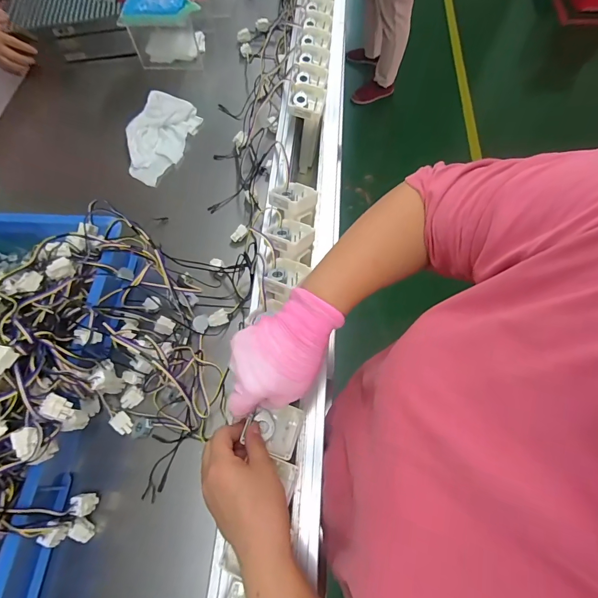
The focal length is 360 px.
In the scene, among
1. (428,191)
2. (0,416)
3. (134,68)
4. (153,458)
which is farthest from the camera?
(134,68)

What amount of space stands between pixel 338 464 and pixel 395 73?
2141mm

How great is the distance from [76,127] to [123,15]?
378 millimetres

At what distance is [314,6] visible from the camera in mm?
691

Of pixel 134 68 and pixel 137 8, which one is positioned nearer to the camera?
pixel 137 8

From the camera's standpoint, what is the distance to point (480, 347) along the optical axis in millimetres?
230

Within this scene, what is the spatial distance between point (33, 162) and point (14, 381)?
935mm

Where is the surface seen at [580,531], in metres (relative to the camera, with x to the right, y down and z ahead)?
(0.124, 0.103, 0.162)

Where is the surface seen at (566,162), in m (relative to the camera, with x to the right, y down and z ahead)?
(0.178, -0.091, 0.247)

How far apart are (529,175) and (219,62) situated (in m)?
0.90

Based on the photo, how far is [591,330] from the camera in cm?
18.8

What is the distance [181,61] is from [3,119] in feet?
1.72

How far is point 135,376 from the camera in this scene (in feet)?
1.71

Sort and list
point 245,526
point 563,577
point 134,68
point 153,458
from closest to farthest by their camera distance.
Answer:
1. point 563,577
2. point 245,526
3. point 153,458
4. point 134,68

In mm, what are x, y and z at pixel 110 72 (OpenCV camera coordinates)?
(-487, -582, 913)

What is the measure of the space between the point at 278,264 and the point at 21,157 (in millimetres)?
1002

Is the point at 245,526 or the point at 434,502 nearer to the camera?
the point at 434,502

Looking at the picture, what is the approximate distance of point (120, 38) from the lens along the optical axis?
2.891 ft

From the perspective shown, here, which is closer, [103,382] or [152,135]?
[103,382]

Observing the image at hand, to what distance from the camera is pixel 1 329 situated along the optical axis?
385mm

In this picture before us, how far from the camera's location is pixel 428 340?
0.26 meters

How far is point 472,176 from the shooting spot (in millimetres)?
308

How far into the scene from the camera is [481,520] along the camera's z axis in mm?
193
